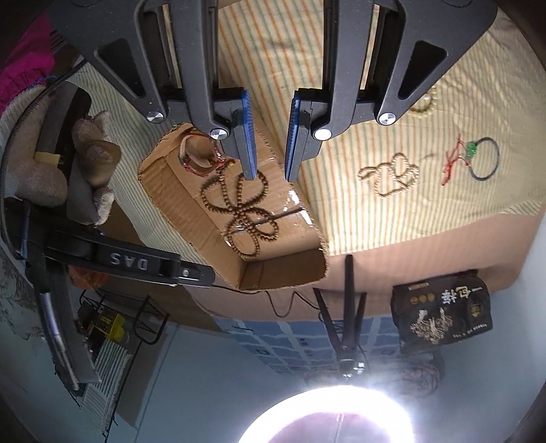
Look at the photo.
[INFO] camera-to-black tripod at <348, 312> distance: 0.310 m.
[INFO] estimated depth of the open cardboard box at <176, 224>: 0.282 m.
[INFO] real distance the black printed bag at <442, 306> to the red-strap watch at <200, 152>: 0.508 m.
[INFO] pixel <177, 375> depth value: 1.432 m.
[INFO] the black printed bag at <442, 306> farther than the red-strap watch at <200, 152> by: 0.039 m.
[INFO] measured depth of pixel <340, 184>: 0.259 m.
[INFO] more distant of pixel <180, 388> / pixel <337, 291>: Pixel <180, 388>.
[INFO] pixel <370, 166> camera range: 0.234 m.
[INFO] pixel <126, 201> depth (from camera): 0.356 m.
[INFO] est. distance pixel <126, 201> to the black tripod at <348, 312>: 0.468 m.
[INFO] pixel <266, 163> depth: 0.254 m.
